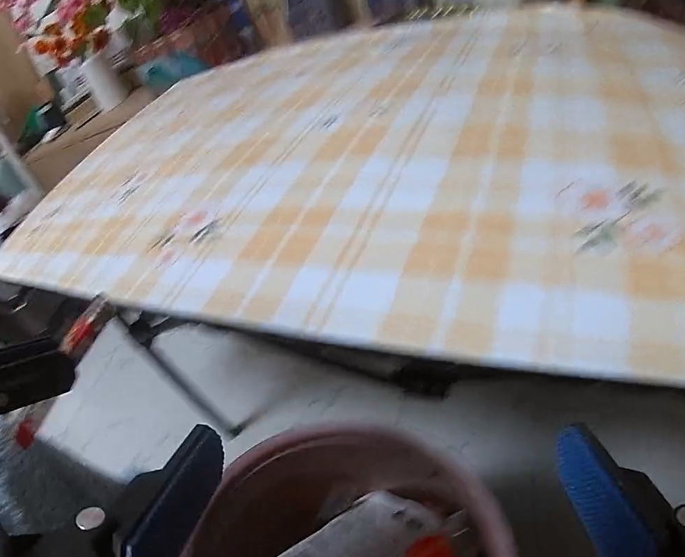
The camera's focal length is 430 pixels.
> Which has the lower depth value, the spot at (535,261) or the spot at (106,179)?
The spot at (535,261)
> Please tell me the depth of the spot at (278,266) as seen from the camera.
23.8 centimeters
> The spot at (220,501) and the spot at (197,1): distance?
117.9 centimeters
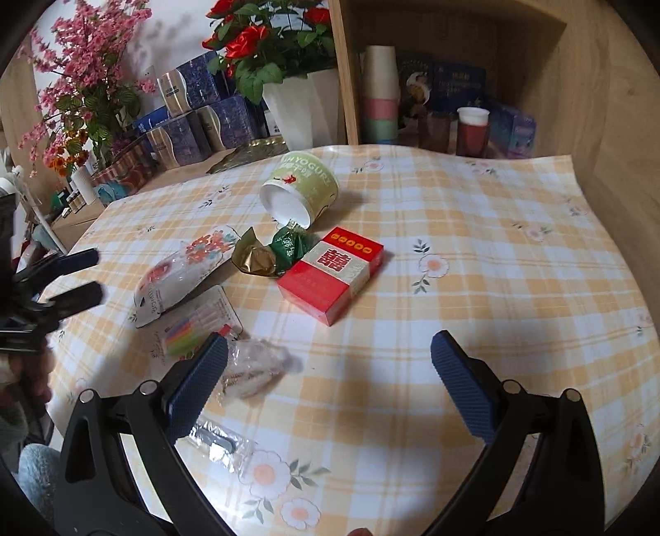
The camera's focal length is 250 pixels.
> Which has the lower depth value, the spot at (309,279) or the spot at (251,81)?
The spot at (309,279)
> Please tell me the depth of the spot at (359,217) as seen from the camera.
30.6 centimeters
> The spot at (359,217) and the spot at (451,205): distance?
12.2 centimeters
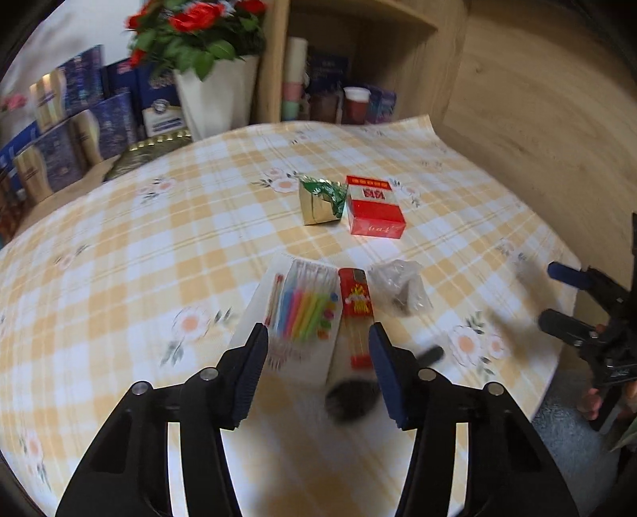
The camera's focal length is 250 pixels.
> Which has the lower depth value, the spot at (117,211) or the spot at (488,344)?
The spot at (488,344)
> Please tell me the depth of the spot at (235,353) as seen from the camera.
8.7 centimeters
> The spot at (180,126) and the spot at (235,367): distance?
70.2 centimeters
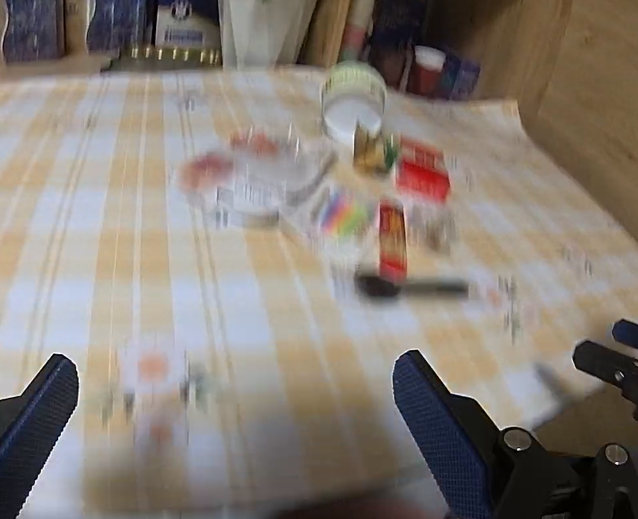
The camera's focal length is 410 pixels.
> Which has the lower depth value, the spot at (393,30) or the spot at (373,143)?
The spot at (373,143)
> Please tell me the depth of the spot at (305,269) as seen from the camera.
28.8 centimeters
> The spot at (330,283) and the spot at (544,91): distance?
82.9 centimeters
